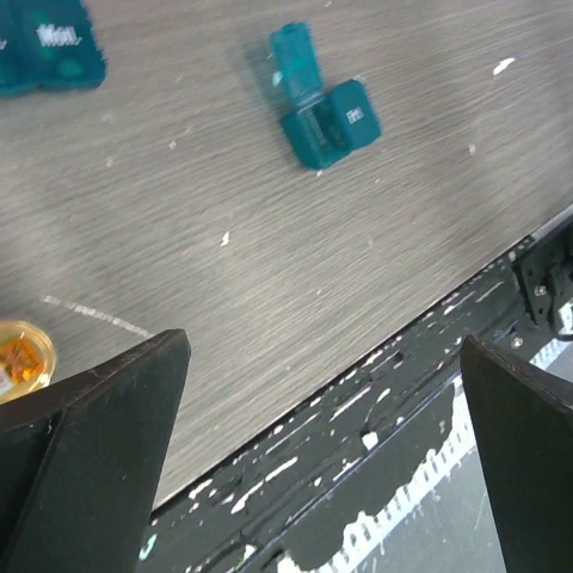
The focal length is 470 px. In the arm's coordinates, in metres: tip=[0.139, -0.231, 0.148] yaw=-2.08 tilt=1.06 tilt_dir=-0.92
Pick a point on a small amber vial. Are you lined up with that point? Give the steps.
Small amber vial: pixel (4, 361)
Going straight down, the gripper lands at: (184, 327)
Error right in the image ≈ -0.083 m
Error up in the image ≈ -0.013 m
Image right, in the arm's axes = (cos(yaw), sin(yaw)) = (cos(-2.08), sin(-2.08)) = (-0.487, -0.873)
Image up, in the arm's axes = (-sin(yaw), cos(yaw)) = (0.873, -0.487)
Move = error right × image right + error up × image up = -0.083 × (-0.487, -0.873) + (-0.013) × (0.873, -0.487) = (0.029, 0.079) m
Target = tip + move = (0.139, -0.231) + (0.029, 0.079) = (0.168, -0.152) m
Length of the move = √(0.029² + 0.079²) = 0.084 m
Lined up (within 0.02 m)? 0.084 ≥ 0.02, so no
